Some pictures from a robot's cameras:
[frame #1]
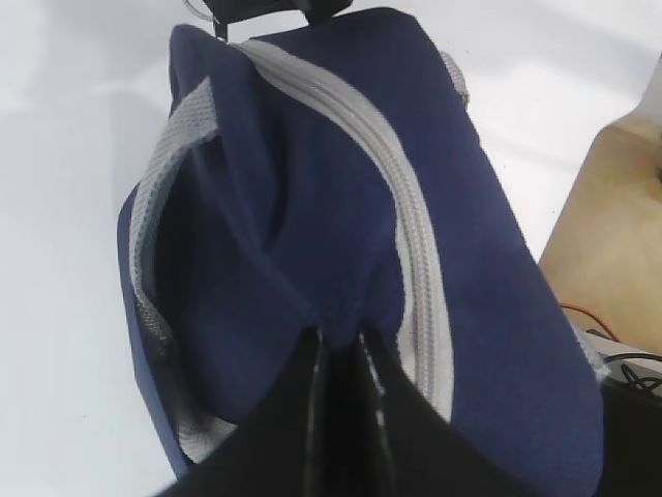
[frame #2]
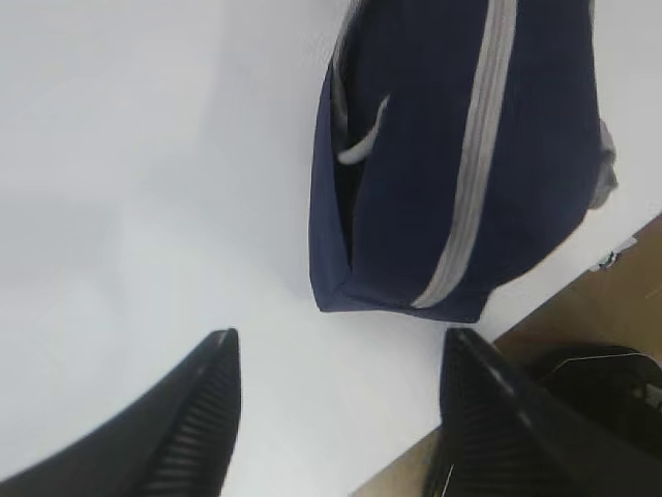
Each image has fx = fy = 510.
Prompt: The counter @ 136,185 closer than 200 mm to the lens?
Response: No.

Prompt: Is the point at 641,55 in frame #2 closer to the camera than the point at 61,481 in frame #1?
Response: No.

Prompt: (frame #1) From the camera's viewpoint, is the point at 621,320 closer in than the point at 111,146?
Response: No.

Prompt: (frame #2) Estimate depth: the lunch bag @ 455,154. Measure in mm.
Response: 255 mm.

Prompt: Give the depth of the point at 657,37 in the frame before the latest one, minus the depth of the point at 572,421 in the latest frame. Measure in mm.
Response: 403 mm.

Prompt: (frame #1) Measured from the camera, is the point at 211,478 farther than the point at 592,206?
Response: No.

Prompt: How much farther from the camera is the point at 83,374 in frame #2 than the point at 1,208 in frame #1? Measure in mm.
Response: 82 mm.

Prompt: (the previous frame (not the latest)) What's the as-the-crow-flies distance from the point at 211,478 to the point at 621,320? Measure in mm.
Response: 1373 mm.

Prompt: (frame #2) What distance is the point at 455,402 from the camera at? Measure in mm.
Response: 107 mm.

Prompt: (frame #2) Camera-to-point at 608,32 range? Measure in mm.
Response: 488 mm.

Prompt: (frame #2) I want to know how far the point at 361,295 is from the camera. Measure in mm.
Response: 329 mm.

